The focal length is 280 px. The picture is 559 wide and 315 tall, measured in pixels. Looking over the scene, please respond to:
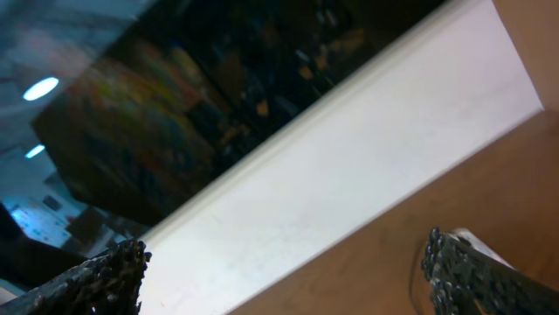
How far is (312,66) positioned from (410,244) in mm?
558

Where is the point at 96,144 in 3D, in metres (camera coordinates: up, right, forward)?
(0.038, -0.601, 0.938)

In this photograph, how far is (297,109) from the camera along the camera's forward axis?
2.902ft

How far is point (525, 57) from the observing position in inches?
26.92

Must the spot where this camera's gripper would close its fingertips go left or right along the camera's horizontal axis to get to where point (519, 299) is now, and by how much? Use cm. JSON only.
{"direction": "right", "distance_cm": 5.2}

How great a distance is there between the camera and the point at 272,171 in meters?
0.778

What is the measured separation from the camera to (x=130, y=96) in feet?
2.905

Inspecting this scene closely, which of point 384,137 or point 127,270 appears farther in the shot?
point 384,137

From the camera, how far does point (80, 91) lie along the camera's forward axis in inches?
34.74

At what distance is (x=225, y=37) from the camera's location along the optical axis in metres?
0.828

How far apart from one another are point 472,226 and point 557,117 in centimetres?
36.1

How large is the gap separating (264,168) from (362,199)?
30.1 centimetres

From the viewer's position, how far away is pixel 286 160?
770mm

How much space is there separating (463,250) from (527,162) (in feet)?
2.612

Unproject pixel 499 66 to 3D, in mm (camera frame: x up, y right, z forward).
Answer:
(226, 563, 710)

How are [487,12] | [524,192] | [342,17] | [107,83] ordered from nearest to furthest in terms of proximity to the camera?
1. [524,192]
2. [487,12]
3. [342,17]
4. [107,83]

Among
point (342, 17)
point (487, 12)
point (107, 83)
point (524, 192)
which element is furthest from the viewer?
point (107, 83)

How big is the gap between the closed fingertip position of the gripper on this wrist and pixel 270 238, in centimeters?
78.0

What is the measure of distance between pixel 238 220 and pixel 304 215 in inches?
7.61

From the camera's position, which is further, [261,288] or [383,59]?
[261,288]

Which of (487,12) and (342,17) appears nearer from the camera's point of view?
(487,12)

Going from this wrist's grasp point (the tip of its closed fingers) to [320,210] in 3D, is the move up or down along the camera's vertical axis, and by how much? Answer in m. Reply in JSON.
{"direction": "down", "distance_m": 0.122}

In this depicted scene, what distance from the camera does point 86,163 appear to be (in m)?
0.959

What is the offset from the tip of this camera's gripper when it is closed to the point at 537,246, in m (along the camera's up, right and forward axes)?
(-0.135, 0.492, 0.435)

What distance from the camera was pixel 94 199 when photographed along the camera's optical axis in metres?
1.001

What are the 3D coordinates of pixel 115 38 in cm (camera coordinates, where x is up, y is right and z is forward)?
(34.9, -47.7, 83.1)

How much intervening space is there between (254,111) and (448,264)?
840 mm
